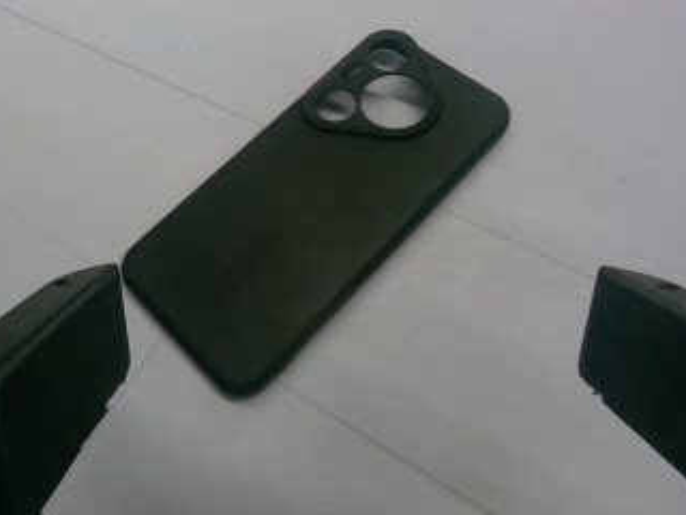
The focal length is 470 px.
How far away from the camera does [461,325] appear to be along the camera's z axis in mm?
179

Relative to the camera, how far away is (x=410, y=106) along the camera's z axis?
8.52 inches

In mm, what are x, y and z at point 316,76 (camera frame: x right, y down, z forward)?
(-13, -87, 224)

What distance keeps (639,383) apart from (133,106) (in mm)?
226

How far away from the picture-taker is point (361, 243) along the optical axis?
182 millimetres

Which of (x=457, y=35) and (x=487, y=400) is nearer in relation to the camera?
(x=487, y=400)

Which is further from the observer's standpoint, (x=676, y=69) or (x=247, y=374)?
(x=676, y=69)

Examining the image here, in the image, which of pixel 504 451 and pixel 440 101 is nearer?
pixel 504 451

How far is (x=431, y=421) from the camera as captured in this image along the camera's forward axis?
0.166m

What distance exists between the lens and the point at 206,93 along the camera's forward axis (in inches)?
8.73

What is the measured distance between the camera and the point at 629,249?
188 millimetres

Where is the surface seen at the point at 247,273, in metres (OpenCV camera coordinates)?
(-0.037, 0.006, 0.178)

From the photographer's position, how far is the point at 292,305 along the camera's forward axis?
0.570 feet

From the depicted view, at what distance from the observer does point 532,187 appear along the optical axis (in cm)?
19.9

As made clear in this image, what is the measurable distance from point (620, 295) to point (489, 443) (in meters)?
0.095

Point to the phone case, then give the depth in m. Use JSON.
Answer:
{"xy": [316, 219], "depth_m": 0.186}

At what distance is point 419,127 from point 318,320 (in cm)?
9.1

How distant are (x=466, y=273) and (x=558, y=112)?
0.291 ft
